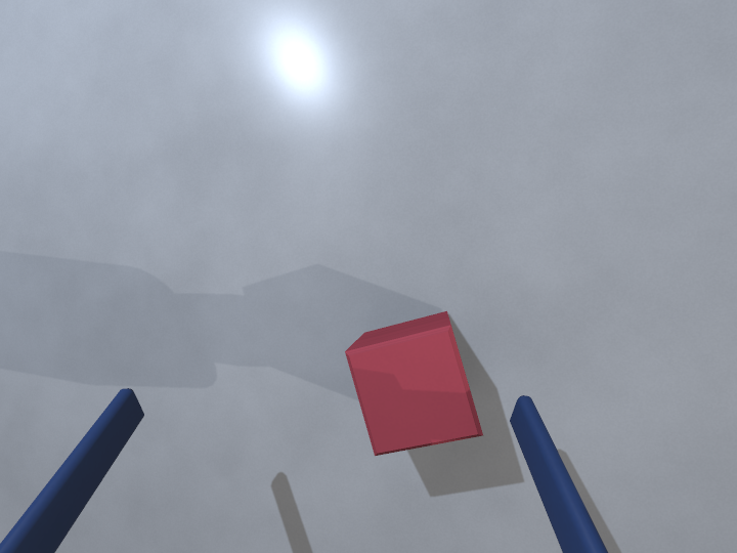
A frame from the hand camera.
Would the point at (x=562, y=370) be more than 20 cm from the camera in this shot?
A: No
B: Yes
Answer:
A
Judging from the image, how far is the cube at (x=413, y=385) from the point at (x=686, y=77)?
A: 13.9 cm
B: 21.0 cm
C: 9.2 cm
Answer:
A
Which one is closer to the lens, the point at (x=621, y=390) or the cube at (x=413, y=385), in this image?
A: the point at (x=621, y=390)
B: the cube at (x=413, y=385)
Answer:
B
Distance, the point at (x=45, y=273) to the point at (x=593, y=335)?
A: 47.5 cm
B: 24.7 cm
C: 12.9 cm
D: 91.2 cm
Answer:
B
The point at (x=574, y=178) vs the point at (x=45, y=273), which is nearer the lens?
A: the point at (x=574, y=178)
B: the point at (x=45, y=273)
Answer:
A
